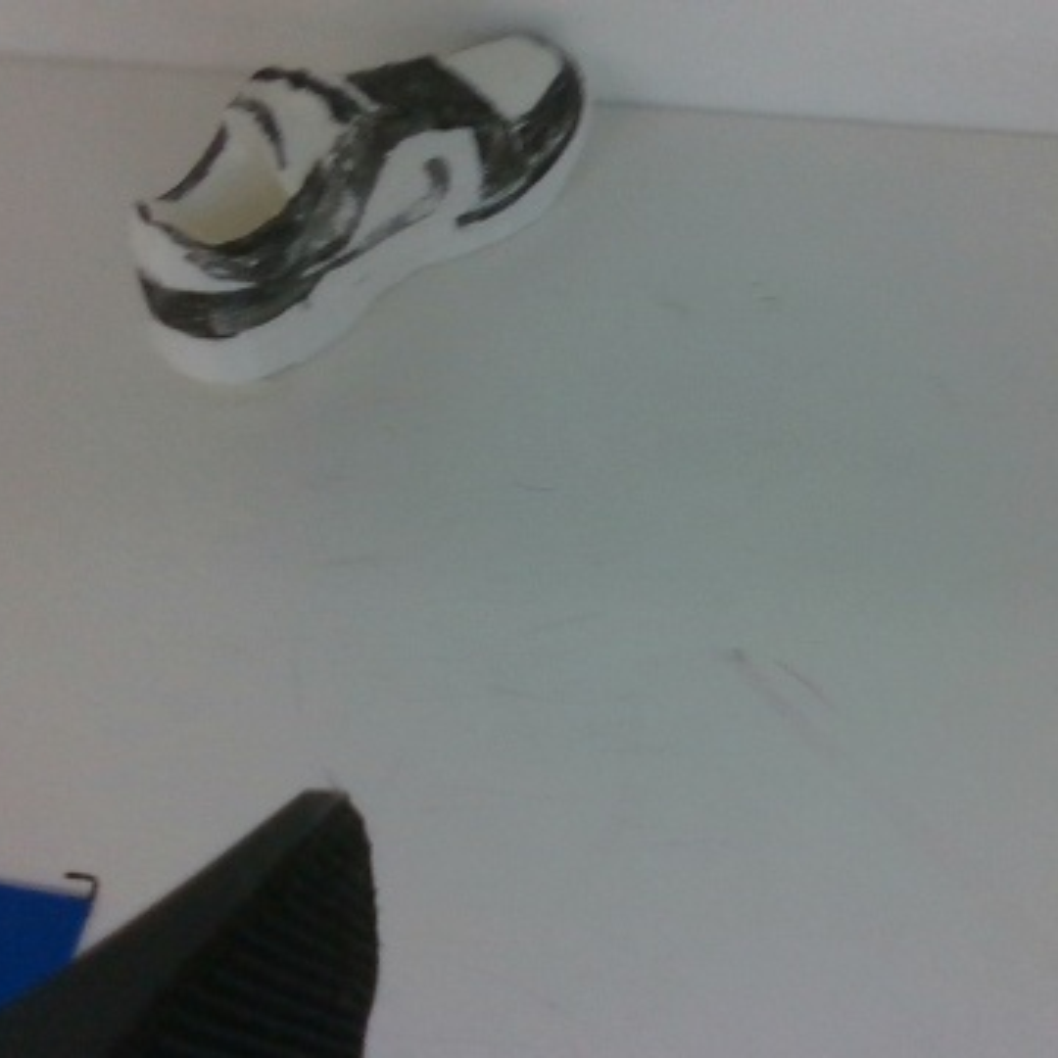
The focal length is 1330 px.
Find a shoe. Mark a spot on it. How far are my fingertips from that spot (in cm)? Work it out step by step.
Where the fingertips would meet: at (779, 881), depth ≈ 11.9 cm
Shoe: at (383, 166), depth ≈ 40.9 cm
Forward = object depth - fingertip depth = 40.9 - 11.9 = 29.0 cm
Right of the fingertips ≈ -10.5 cm
Down from the fingertips ≈ -14.2 cm
Straight-line distance = √(forward² + right² + down²) = √(29.0² + (-10.5)² + (-14.2)²) = 34.0 cm
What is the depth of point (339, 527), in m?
0.410
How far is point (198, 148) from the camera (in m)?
0.493
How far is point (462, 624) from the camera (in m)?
0.393
